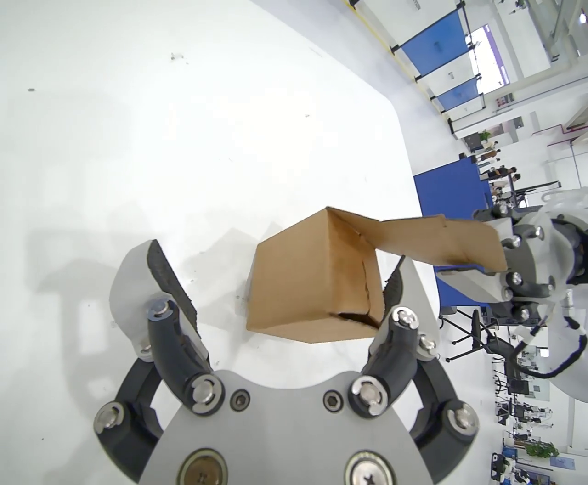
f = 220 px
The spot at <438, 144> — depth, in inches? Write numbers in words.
One hundred seventy-six inches

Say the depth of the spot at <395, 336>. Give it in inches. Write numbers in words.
Three inches

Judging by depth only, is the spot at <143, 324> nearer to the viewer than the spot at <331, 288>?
Yes

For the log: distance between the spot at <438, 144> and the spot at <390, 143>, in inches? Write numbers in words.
Two hundred nine inches

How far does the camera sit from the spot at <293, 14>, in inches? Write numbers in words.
Sixty-three inches

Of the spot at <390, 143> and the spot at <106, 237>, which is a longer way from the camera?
The spot at <390, 143>

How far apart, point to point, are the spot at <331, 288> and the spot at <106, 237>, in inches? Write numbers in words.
Six inches

